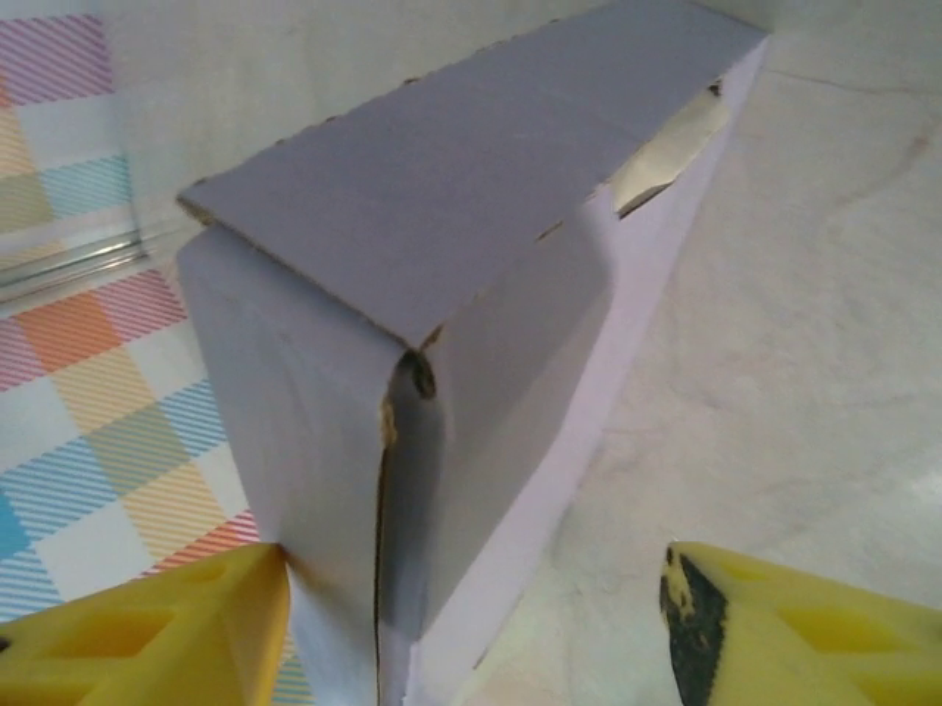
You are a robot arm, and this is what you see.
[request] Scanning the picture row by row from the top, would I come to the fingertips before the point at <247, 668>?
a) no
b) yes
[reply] b) yes
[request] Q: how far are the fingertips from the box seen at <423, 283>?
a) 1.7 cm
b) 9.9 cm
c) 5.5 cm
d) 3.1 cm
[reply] c) 5.5 cm
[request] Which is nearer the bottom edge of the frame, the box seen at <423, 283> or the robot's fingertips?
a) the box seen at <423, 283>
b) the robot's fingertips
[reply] b) the robot's fingertips
